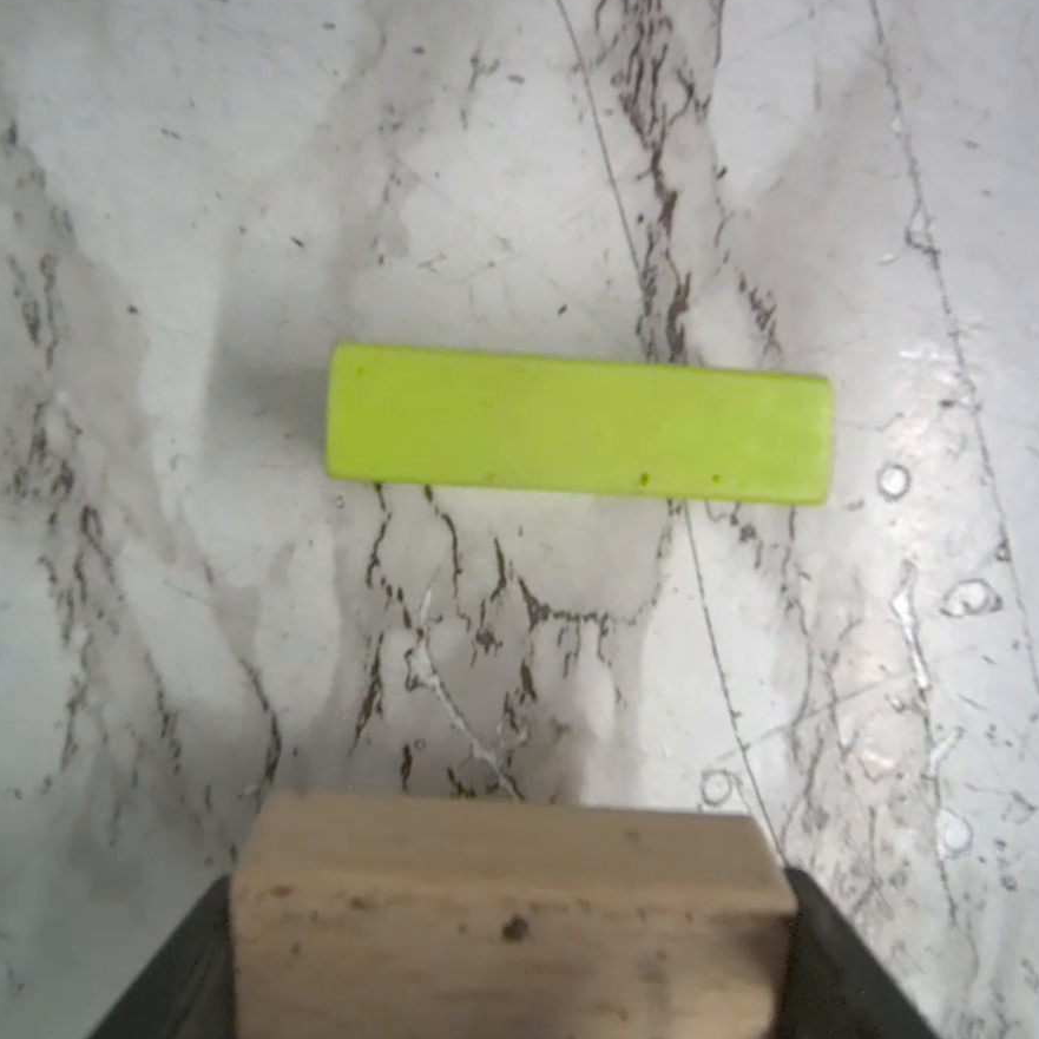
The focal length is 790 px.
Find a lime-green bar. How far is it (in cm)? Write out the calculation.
Pixel: (582, 423)
Edge pixels: (326, 411), (831, 442)
Apparent size = sqrt((831 - 326)^2 + (442 - 411)^2) = 506 px
True size ≈ 6.0 cm
Depth = focal length * true size / apparent size = 790 * 6.0 / 506 = 9.4 cm
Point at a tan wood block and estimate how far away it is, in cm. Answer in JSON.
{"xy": [507, 962], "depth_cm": 8.3}
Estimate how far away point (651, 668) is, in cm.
12.4
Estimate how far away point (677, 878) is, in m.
0.085
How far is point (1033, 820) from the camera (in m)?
0.130
